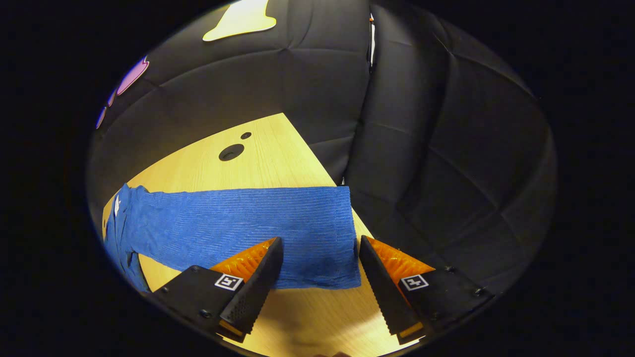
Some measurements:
* **proximity winner pixel (282, 226) vs pixel (223, 95):** Pixel (282, 226)
* **the counter at (263, 158) to pixel (207, 108) straight line:** 24.5 cm
* **more distant: pixel (315, 209) or the counter at (263, 158):** The counter at (263, 158)
* **camera range gap pixel (416, 181) over pixel (207, 108):** 21.6 cm
* **larger camera distance pixel (241, 167) or pixel (305, 275):** Pixel (241, 167)
